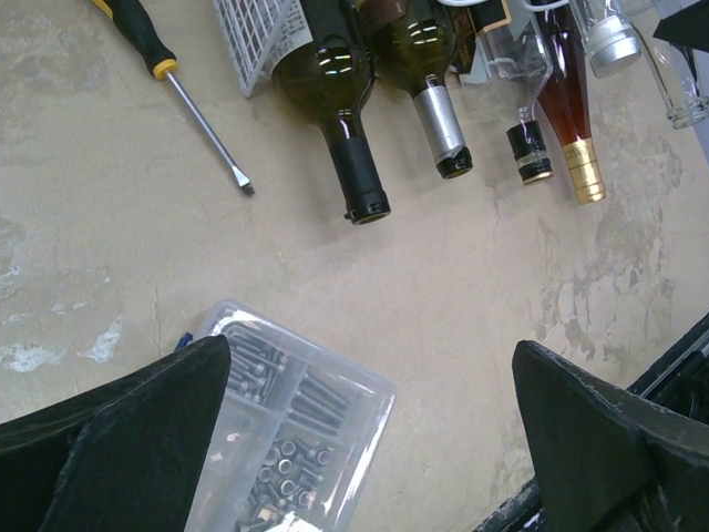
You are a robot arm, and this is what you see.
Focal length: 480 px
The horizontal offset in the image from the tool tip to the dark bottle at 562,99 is 17.6 centimetres right.
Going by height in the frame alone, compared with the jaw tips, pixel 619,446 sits lower.
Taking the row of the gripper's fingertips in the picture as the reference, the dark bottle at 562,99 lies above it.
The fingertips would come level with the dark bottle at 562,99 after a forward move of 36.4 centimetres.
